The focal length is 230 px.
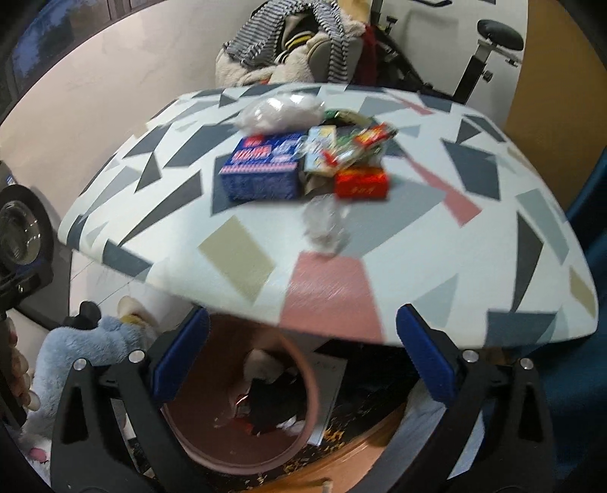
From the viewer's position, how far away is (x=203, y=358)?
40.5cm

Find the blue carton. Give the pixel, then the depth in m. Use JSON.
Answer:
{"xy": [261, 170], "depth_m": 0.225}

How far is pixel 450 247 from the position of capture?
0.199 m

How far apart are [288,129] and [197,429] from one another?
540 millimetres

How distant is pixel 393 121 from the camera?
357 mm

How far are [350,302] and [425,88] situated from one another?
89.7 cm

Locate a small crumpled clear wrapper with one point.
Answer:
(323,228)

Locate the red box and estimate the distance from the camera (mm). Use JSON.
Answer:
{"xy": [362, 183], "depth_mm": 228}

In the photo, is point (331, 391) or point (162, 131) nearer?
point (162, 131)

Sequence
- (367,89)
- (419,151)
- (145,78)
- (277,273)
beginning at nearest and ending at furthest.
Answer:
(277,273) < (419,151) < (367,89) < (145,78)

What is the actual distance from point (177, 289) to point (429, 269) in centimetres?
24.0

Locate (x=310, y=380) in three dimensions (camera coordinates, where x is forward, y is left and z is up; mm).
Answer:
(275, -9, -184)

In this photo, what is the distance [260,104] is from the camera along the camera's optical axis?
0.766 feet

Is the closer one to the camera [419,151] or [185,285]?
[185,285]

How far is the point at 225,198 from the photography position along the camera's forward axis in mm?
264

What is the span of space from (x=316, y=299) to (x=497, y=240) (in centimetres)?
21.4

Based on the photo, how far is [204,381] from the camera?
40.4cm

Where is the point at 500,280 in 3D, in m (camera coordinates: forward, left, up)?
(0.170, -0.196, -0.037)

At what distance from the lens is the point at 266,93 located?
0.492 m

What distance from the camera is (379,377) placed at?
54.0 cm
